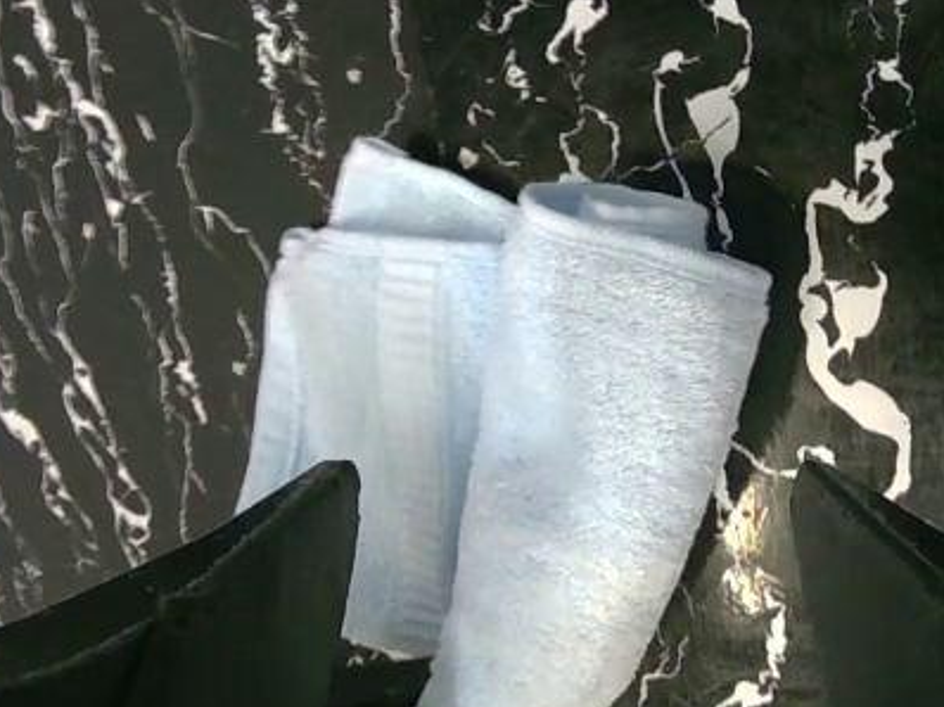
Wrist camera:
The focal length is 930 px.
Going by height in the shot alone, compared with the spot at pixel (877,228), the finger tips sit lower.
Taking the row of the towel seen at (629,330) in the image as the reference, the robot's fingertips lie below it.
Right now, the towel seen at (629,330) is 8.2 cm from the gripper tips.
